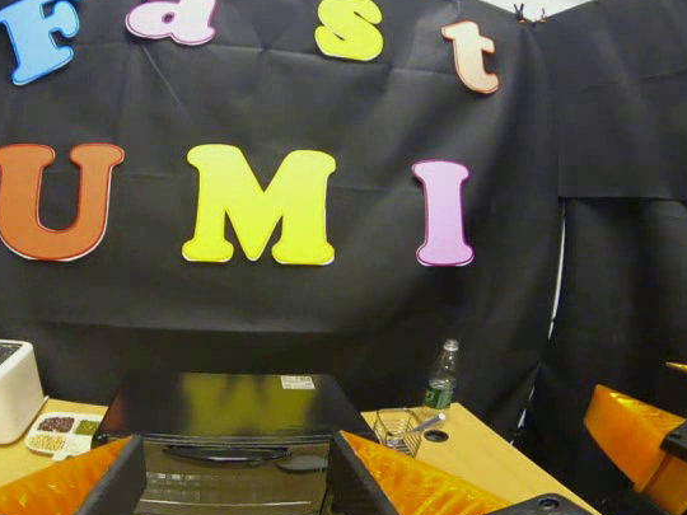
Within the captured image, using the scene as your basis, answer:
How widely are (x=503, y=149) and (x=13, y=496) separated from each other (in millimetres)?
1122

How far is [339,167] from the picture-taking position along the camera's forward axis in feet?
3.02

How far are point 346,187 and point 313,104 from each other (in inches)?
9.37

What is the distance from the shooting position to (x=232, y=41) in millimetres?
829

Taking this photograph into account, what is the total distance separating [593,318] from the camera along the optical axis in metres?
0.90

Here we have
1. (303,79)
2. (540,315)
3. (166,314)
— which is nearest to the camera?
(166,314)

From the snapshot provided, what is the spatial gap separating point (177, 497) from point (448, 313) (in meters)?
0.77

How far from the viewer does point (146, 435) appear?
0.34m

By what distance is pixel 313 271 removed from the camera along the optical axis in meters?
0.90

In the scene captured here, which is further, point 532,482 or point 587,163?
point 587,163

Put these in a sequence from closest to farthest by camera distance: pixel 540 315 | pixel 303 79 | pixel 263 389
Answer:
1. pixel 263 389
2. pixel 303 79
3. pixel 540 315

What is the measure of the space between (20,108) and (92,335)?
62.3 cm

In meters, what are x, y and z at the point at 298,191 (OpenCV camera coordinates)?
(-0.097, -0.167, 0.890)

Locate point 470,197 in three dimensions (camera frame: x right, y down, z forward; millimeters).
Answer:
(316, -164, 961)

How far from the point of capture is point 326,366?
2.875ft

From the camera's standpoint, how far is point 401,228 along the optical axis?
3.094ft

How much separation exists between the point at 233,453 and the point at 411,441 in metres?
0.36

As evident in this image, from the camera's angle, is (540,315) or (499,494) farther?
(540,315)

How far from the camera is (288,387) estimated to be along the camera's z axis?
520mm

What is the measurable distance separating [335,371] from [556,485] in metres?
0.56

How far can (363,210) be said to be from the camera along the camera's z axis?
936mm

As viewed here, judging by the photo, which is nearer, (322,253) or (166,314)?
(166,314)

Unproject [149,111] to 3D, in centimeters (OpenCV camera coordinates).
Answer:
(-40.9, -37.5, 77.0)
